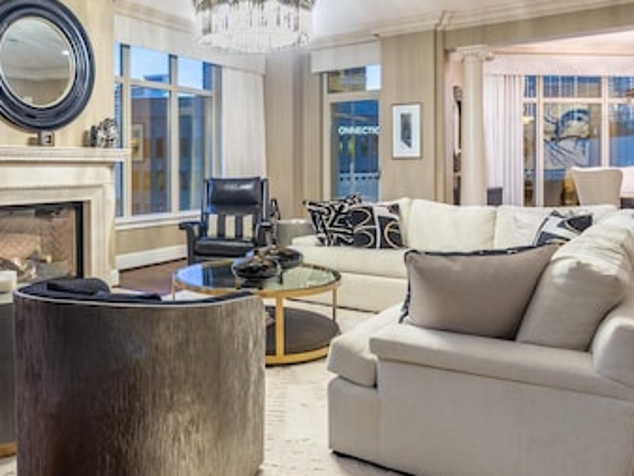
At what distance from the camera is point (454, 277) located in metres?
2.32

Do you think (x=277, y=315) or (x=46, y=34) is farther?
(x=46, y=34)

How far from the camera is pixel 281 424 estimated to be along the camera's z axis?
2.76 m

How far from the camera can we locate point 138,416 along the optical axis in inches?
67.0

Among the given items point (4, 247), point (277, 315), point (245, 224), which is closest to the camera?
point (277, 315)

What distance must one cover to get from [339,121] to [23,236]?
4945 mm

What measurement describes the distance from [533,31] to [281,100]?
127 inches

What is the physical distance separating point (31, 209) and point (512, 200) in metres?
7.35

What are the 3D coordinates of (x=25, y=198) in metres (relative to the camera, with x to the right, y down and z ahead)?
(-2.29, -0.30, 4.35)

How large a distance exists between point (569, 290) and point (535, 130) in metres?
8.29

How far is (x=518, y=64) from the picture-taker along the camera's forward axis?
9.53 metres

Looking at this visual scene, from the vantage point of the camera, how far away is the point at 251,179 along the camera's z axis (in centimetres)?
595

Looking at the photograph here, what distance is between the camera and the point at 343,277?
4.72 m

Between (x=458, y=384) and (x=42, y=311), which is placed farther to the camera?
(x=458, y=384)

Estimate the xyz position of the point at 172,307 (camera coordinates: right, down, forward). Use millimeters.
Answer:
(-427, 204, 1724)

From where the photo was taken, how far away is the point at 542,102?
986cm

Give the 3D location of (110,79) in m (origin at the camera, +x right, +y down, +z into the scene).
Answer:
(-1.90, -1.45, 5.16)

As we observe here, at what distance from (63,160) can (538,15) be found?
5153 millimetres

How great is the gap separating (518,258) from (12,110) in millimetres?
3772

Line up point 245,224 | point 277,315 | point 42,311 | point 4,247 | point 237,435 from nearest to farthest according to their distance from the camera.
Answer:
point 42,311 < point 237,435 < point 277,315 < point 4,247 < point 245,224

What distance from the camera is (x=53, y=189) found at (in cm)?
461

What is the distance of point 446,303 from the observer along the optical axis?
233cm

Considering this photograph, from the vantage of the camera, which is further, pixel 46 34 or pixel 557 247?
pixel 46 34
